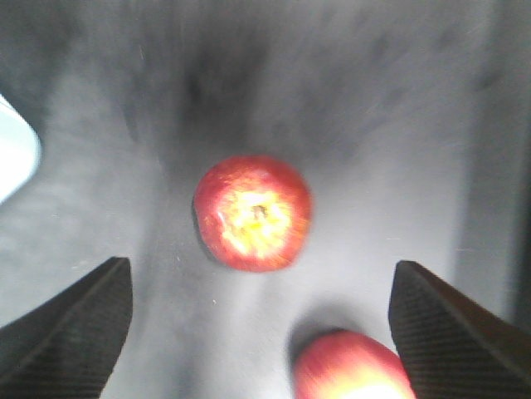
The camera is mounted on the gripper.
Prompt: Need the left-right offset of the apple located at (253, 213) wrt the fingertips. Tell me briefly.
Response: Just about 0.7 cm left.

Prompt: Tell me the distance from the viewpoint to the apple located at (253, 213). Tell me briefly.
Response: Estimated at 22.4 cm.

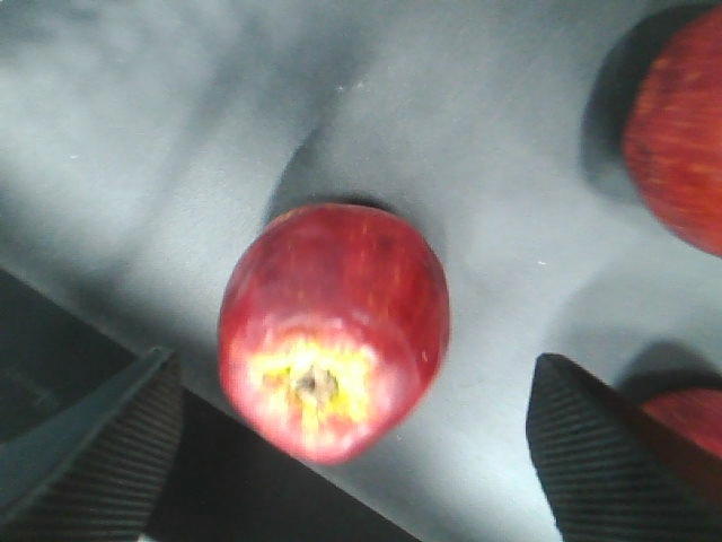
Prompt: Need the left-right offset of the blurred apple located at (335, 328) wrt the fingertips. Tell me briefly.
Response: Just about 0.8 cm left.

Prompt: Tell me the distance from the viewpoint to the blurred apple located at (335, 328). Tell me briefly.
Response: Estimated at 15.5 cm.

